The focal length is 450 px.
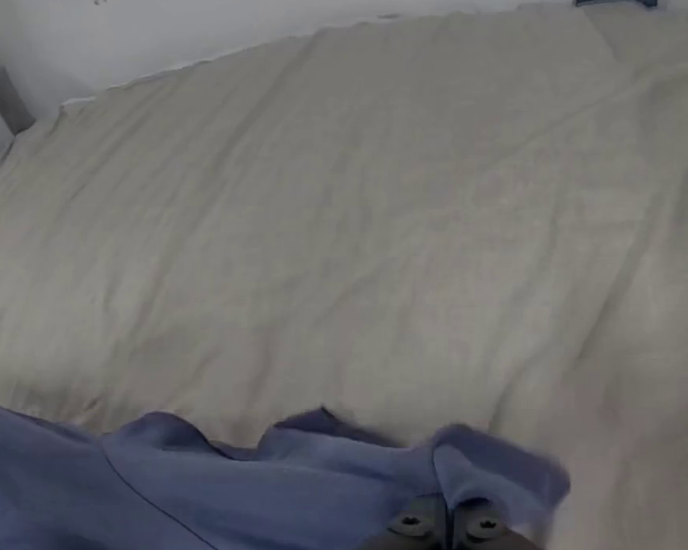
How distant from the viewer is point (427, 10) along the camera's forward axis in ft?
2.857

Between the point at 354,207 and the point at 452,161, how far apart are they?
10.3 cm

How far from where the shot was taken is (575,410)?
22.6 centimetres

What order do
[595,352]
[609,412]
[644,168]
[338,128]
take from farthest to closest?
[338,128] > [644,168] > [595,352] > [609,412]

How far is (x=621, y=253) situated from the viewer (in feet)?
0.916

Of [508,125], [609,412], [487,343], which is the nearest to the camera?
[609,412]

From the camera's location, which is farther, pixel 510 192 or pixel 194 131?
pixel 194 131

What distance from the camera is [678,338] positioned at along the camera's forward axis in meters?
0.225

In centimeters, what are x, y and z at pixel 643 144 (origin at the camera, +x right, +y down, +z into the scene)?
(27.0, -12.9, 34.4)

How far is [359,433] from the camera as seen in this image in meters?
0.265

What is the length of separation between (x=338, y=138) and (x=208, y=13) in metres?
0.792

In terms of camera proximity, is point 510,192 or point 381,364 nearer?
point 381,364

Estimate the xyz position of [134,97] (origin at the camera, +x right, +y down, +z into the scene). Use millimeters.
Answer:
(-504, -410, 954)

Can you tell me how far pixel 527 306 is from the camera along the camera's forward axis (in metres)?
0.281

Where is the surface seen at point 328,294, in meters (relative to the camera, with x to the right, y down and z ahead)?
(-0.012, 0.015, 0.345)

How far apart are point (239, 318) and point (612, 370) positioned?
0.276 metres

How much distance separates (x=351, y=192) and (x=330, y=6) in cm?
73.2

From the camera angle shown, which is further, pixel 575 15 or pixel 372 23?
pixel 372 23

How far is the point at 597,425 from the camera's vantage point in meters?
0.216

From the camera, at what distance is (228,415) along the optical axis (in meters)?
0.304

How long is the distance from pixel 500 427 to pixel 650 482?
92mm

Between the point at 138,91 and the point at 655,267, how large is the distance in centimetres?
110.9

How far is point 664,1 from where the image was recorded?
66.1 centimetres
